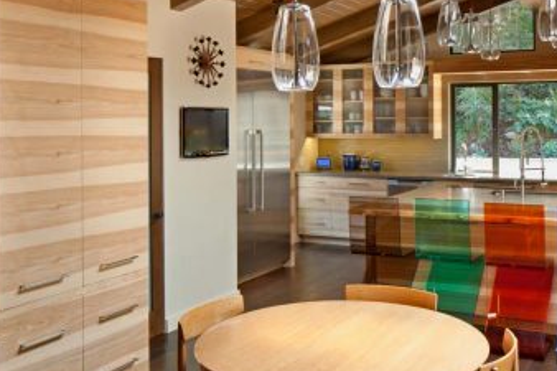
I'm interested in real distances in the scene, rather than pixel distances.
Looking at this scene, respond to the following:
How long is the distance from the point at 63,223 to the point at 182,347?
40.7 inches

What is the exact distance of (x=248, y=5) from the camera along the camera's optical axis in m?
6.38

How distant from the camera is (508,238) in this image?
15.4 feet

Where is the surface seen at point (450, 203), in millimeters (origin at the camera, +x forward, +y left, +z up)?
(4944, -1275, -135)

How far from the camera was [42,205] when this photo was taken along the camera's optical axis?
345 centimetres

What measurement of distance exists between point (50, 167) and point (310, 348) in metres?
1.68

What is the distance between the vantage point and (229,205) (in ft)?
20.0

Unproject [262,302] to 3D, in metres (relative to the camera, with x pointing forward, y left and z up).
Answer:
(6.11, 0.13, -1.04)

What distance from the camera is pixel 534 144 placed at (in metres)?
7.90

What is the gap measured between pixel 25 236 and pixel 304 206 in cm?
567

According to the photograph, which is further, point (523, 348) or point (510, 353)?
point (523, 348)

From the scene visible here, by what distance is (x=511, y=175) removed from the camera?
807 centimetres

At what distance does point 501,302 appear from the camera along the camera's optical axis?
4861 mm

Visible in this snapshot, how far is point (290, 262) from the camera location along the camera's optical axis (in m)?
7.60

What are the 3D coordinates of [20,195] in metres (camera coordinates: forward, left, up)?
(3.34, 1.21, -0.04)

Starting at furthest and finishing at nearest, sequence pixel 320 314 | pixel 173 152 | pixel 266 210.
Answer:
pixel 266 210
pixel 173 152
pixel 320 314

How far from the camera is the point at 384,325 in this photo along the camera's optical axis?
9.38 ft

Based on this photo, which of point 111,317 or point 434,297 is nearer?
point 434,297

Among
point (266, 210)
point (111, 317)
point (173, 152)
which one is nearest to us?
point (111, 317)

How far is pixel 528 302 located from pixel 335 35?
165 inches

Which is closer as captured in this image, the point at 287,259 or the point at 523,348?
the point at 523,348

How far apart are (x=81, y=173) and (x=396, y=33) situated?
6.78ft

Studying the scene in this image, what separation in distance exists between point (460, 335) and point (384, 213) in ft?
8.19
